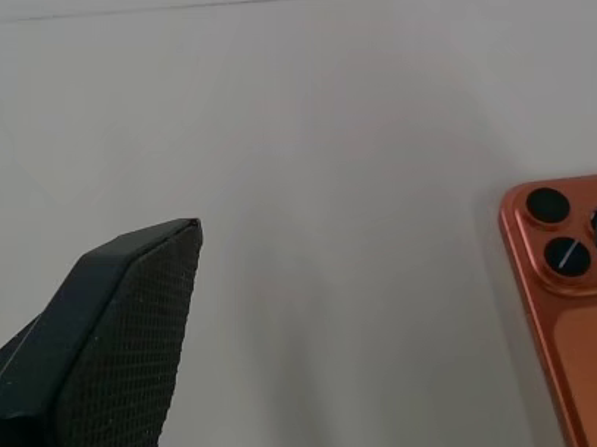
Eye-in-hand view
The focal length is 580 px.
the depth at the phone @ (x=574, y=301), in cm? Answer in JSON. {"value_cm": 16.9}
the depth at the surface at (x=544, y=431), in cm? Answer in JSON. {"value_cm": 15.8}
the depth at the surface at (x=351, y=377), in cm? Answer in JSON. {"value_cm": 17.2}
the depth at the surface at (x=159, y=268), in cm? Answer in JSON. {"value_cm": 8.5}
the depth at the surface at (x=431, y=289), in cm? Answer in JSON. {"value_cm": 18.7}
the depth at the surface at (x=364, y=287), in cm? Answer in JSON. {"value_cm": 18.8}
